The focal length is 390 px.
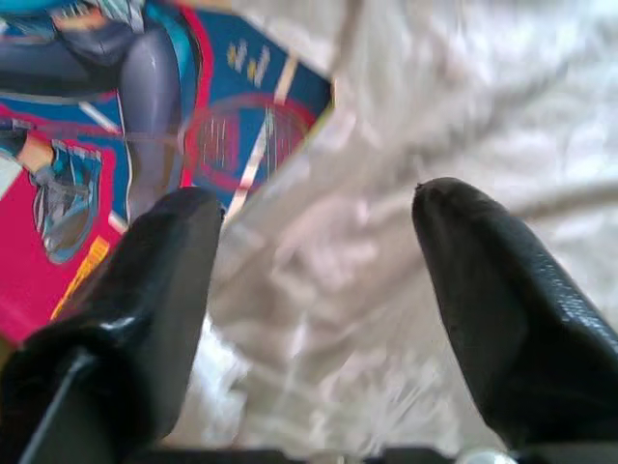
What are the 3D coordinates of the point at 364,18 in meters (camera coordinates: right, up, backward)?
(0.030, 0.111, -0.205)

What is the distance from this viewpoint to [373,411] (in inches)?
5.95

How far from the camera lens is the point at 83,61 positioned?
0.147m

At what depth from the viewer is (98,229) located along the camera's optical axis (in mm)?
131

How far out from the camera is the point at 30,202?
0.129 m

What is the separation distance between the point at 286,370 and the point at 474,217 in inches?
3.93

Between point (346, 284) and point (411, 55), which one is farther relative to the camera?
point (411, 55)

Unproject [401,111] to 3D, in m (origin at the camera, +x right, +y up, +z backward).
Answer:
(0.046, 0.057, -0.191)

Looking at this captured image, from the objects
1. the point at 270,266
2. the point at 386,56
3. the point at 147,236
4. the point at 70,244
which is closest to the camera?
the point at 147,236

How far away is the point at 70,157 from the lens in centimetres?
13.6

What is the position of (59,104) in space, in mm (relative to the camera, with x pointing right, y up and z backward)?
(-90, 45, -140)

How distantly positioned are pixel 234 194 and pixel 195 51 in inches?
2.49

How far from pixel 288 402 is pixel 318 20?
178mm

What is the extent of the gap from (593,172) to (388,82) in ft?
0.425

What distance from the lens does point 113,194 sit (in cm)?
13.6

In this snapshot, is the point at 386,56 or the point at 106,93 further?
the point at 386,56

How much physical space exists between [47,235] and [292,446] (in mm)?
112

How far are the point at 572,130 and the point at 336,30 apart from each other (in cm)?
14.8

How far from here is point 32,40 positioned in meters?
0.145

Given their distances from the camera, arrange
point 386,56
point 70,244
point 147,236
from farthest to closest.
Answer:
point 386,56
point 70,244
point 147,236

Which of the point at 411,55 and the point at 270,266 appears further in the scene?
the point at 411,55

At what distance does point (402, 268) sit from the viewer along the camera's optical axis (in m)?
0.169

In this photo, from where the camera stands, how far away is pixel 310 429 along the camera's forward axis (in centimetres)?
14.4
